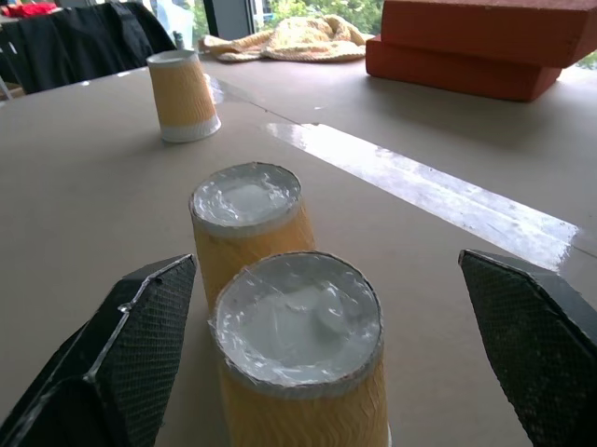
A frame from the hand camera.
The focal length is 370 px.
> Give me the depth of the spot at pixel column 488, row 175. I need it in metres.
Approx. 0.304 metres.
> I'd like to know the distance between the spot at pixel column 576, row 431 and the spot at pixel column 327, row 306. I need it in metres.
Approx. 0.067 metres.
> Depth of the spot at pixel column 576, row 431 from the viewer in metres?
Approx. 0.060 metres.
